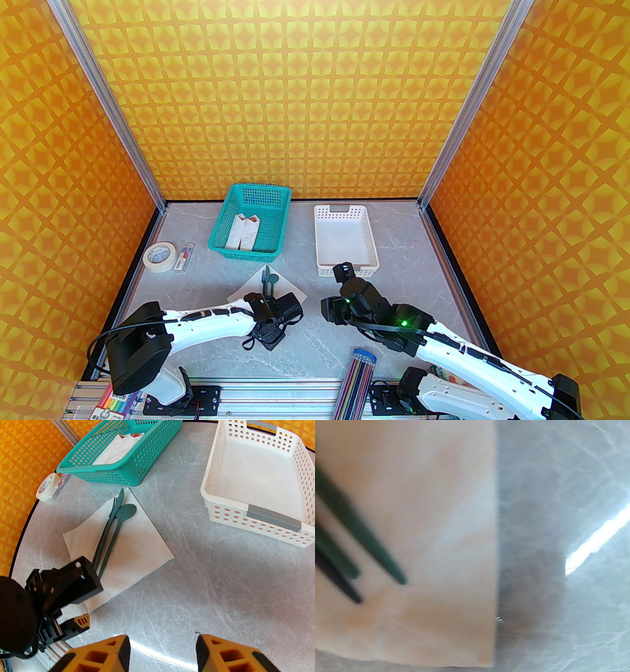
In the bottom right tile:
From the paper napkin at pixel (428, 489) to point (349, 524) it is 3.5 cm.
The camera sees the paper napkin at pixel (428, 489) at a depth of 9.6 cm.
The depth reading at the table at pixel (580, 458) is 8.9 cm.
